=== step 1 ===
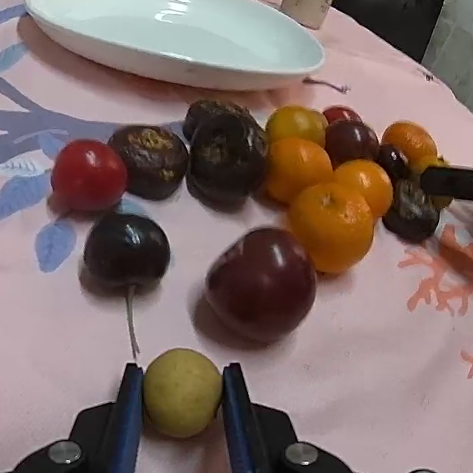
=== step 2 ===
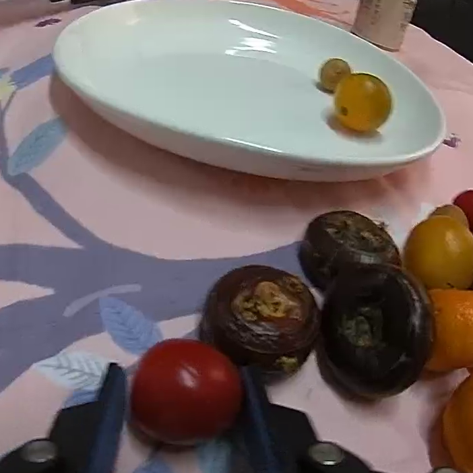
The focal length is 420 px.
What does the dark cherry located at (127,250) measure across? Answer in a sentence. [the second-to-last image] The true width of the dark cherry located at (127,250) is 30 millimeters.
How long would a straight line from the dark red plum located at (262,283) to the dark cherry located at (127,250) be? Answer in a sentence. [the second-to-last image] The real-world distance between the dark red plum located at (262,283) and the dark cherry located at (127,250) is approximately 47 millimeters.
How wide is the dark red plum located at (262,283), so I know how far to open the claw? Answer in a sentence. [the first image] Width-wise, the dark red plum located at (262,283) comes in at 39 millimeters.
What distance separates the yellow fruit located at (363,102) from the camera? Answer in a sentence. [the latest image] The camera depth at the yellow fruit located at (363,102) is 217 millimeters.
